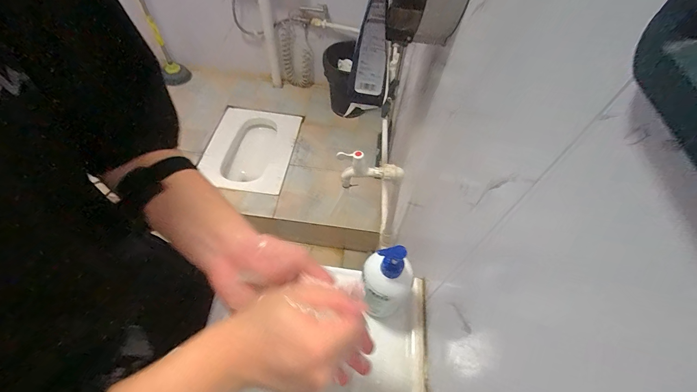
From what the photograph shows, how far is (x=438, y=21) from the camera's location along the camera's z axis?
2.482 feet

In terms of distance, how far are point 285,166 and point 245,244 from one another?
1.243 metres

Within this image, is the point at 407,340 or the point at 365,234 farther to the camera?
the point at 365,234

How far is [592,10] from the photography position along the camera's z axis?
36.6 centimetres

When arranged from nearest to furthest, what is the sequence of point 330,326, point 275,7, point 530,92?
point 330,326
point 530,92
point 275,7

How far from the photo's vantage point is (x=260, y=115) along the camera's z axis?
1677 mm

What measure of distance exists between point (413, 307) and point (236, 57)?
63.91 inches

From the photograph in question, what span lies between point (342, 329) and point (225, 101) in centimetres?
171.1

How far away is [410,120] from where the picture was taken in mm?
1183

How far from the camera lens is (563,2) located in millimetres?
387

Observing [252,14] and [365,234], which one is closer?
[365,234]

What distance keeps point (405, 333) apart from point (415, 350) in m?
0.030

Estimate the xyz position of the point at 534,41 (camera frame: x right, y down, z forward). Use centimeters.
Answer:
(32.1, -26.7, 53.3)

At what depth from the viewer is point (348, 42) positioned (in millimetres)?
1509

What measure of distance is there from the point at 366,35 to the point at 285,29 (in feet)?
3.536

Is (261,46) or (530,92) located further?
(261,46)

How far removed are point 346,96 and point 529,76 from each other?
1.029 m

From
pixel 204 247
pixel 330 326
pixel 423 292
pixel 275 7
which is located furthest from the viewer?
pixel 275 7

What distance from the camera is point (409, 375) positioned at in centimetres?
46.7

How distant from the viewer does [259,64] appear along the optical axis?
1.683m

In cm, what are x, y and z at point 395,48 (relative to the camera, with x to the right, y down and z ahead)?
(23.0, -71.7, 150.2)

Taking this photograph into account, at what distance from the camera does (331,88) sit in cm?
163.5

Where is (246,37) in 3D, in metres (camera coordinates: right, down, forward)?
(-0.528, -0.818, 1.595)
